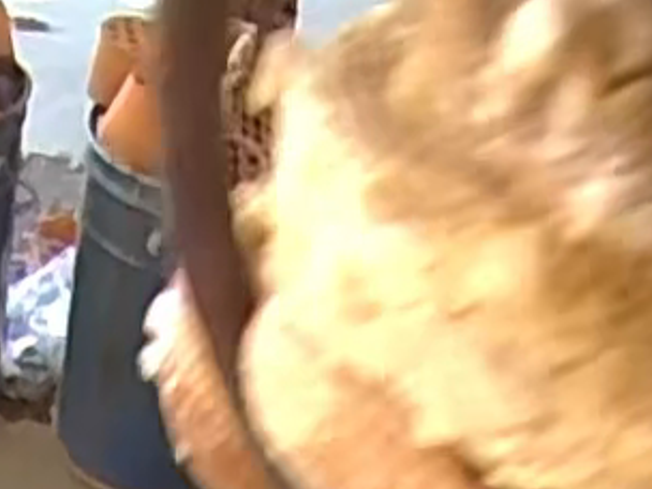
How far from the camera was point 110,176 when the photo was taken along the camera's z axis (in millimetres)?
1678

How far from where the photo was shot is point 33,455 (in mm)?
1923

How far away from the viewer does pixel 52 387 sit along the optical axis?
1.987 metres

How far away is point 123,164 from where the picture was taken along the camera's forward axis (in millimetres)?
1681

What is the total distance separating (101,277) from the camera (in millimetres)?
1778

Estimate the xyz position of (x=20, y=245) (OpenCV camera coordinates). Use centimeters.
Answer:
(-50.7, 0.2, 237.5)

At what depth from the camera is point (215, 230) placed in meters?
0.118

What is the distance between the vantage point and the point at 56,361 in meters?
2.004

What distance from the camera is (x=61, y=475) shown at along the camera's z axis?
6.302 ft

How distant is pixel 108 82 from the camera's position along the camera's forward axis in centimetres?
168.0
